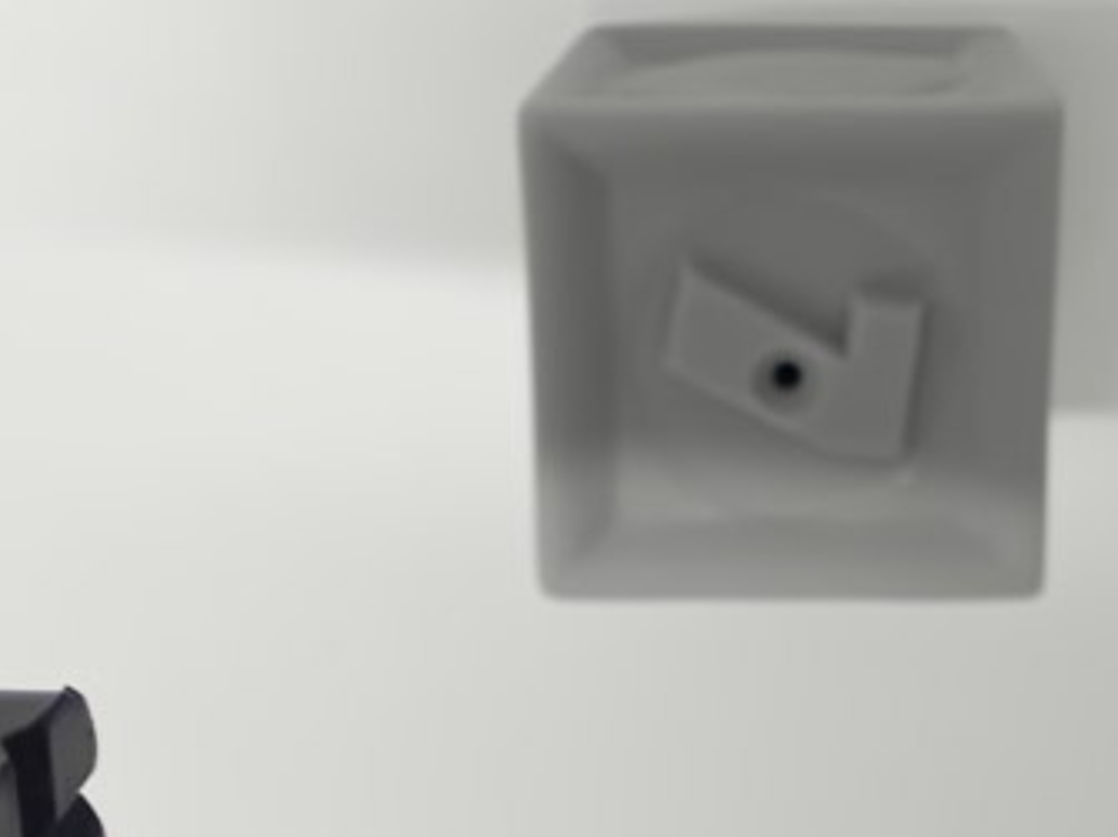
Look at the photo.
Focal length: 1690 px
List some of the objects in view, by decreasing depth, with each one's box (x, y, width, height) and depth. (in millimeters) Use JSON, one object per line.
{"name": "gray plastic bracket", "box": [664, 263, 260, 197], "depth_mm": 175}
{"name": "gray square box", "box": [521, 27, 540, 570], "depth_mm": 173}

